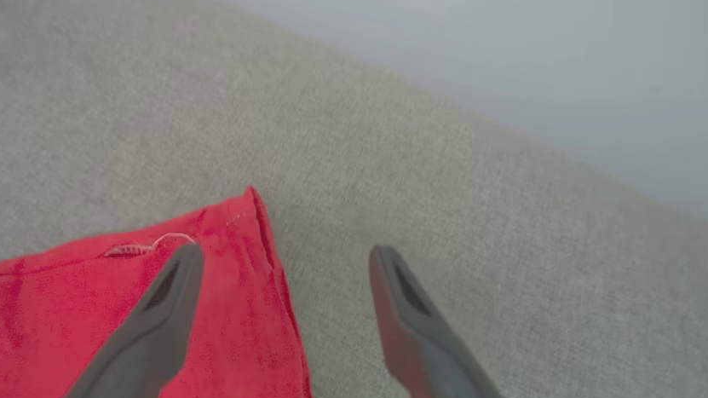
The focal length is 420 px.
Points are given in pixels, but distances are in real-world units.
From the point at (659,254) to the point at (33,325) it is 33.9 cm.
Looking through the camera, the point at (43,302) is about 17.5 cm away.
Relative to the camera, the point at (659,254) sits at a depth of 27.9 cm.
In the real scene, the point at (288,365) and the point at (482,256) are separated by 11.8 cm, point to point.
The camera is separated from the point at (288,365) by 19.5 cm.
